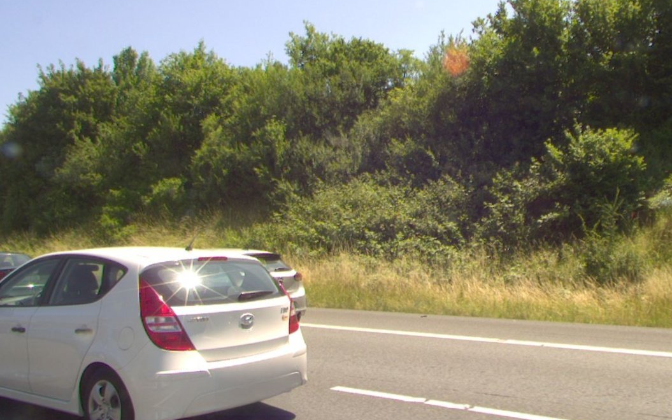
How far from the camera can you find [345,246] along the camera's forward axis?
21.3m

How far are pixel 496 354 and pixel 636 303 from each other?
211 inches

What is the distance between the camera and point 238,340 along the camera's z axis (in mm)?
4827

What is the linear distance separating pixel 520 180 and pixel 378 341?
43.5ft

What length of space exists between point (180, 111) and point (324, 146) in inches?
454

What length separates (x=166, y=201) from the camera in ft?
107

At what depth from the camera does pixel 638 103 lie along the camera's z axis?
22.9 meters

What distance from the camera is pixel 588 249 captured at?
16.1 meters

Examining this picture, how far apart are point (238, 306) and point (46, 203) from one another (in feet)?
117

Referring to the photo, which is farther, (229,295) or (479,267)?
(479,267)

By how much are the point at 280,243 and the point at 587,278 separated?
1177cm

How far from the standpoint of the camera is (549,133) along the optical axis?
2286 centimetres

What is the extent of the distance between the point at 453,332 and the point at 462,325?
1.00m

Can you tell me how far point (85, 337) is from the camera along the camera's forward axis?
496 cm

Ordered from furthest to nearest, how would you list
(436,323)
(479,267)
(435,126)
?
1. (435,126)
2. (479,267)
3. (436,323)

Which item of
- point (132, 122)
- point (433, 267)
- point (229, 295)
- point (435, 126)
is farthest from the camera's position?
point (132, 122)

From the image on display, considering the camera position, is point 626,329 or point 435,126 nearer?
point 626,329

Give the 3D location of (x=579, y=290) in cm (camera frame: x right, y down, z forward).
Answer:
(617, 196, 1525)

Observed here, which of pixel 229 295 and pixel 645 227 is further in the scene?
pixel 645 227

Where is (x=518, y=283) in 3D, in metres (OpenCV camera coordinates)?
(4.93, 1.91, 16.41)

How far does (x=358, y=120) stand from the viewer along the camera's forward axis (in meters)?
28.6

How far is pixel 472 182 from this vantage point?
2145cm

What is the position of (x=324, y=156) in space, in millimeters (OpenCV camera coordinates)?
(-446, -2219, 27543)
